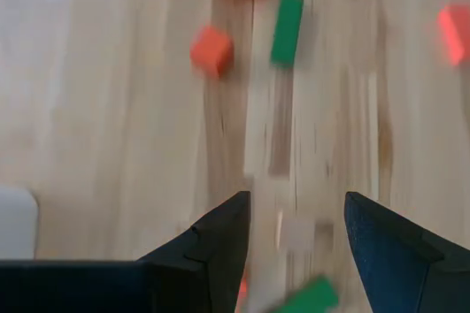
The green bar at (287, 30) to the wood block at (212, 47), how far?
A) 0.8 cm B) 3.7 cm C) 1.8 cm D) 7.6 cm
D) 7.6 cm
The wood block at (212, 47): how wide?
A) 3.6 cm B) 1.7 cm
A) 3.6 cm
